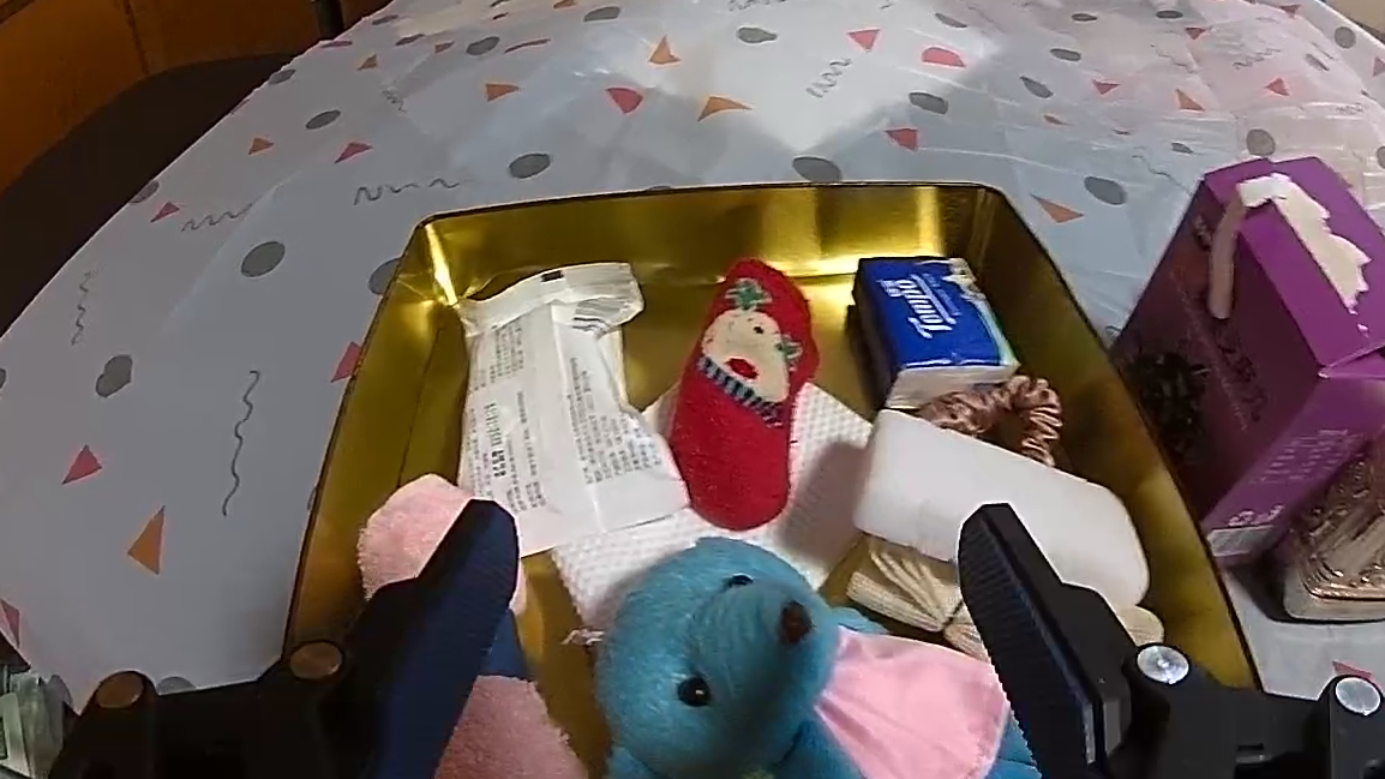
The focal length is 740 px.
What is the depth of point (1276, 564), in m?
0.231
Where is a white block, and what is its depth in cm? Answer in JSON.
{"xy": [1002, 472], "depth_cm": 22.3}
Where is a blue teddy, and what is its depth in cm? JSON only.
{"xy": [731, 687], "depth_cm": 16.0}
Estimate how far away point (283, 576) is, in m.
0.236
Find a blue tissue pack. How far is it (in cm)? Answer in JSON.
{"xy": [929, 327], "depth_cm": 29.4}
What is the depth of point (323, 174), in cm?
44.0
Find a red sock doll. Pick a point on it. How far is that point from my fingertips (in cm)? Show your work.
Where the fingertips would meet: pixel (733, 502), depth ≈ 13.1 cm
Red sock doll: pixel (749, 393), depth ≈ 25.9 cm
Ahead = object depth − fingertip depth = 25.9 − 13.1 = 12.8 cm
Right of the fingertips ≈ 0.6 cm
Down from the fingertips ≈ -0.6 cm
Distance = √(ahead² + right² + down²) = √(12.8² + 0.6² + (-0.6)²) = 12.8 cm
